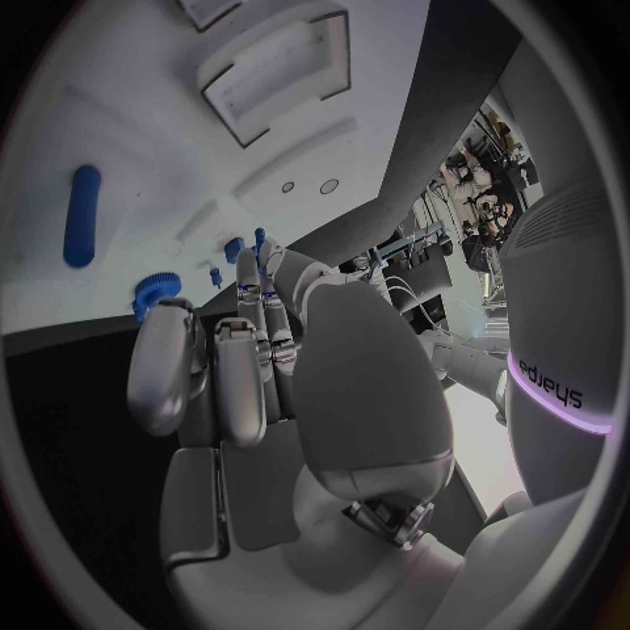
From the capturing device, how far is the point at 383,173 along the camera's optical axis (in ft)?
0.654

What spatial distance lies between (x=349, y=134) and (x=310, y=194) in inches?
2.72

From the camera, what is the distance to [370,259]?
1349mm

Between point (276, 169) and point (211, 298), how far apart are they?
299mm

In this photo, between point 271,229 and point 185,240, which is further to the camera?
point 271,229

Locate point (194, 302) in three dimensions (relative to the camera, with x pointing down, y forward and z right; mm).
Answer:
(-17, 293, -217)

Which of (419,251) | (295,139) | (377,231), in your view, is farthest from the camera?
(419,251)

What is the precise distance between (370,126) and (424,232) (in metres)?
1.414

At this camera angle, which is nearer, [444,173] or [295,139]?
[295,139]

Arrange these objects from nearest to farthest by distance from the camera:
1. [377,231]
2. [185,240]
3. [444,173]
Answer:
[185,240] < [377,231] < [444,173]

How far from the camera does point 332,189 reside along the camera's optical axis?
0.185 meters

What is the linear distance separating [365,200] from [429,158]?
12.0cm

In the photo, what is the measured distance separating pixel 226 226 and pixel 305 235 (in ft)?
0.511

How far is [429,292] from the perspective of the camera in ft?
4.013

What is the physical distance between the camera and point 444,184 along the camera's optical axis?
2.002m

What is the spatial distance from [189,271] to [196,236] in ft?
0.211

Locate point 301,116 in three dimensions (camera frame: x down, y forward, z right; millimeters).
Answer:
(-107, 91, -6)

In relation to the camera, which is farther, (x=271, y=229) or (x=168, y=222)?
(x=271, y=229)

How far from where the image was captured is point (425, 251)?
3.987ft

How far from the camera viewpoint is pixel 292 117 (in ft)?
0.294

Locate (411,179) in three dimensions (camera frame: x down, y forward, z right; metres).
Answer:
(-0.188, 0.244, 0.177)

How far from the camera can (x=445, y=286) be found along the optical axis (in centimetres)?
117.4

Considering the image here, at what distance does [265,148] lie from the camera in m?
0.106
